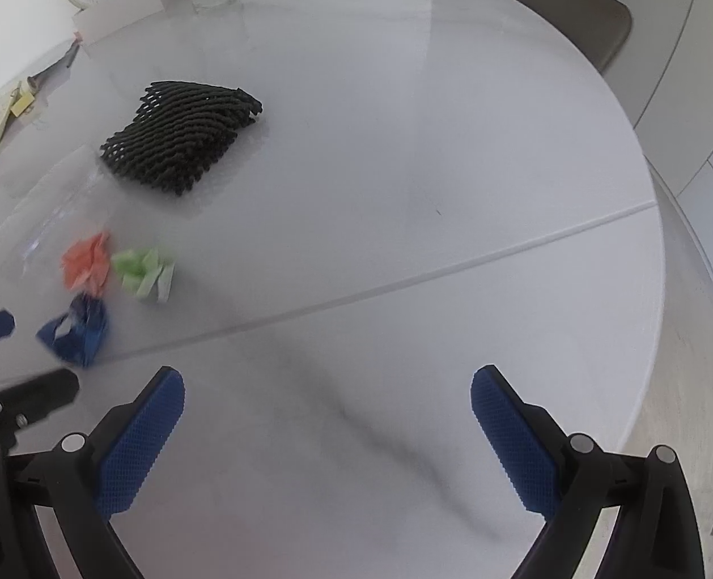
Checking: how far is the orange ball near (87,262) from my camera right now (inches)? A rough figure will do. 8
Checking: how far is the blue paper near (76,332) from my camera right now (inches)? A rough figure will do. 7
Checking: how far is the point at (416,564) from my camera right now (inches)? A rough figure will do. 6
Checking: how far is the point at (291,414) from my camera right now (inches)? A rough figure will do. 7
Checking: how far is the point at (219,41) from my camera right now (inches)? A rough figure will do. 14
Checking: how far is the point at (310,501) from my camera right now (inches)? A rough figure will do. 6
How far does the point at (591,426) lie from the point of view of this shot (inches)? A rough figure will do. 7
Would the point at (483,341) be more than 5 in from the camera in this shot? yep
